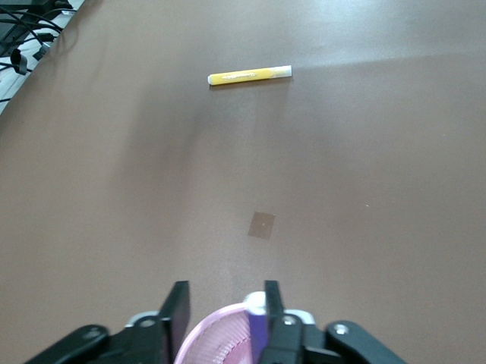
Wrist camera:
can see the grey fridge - No
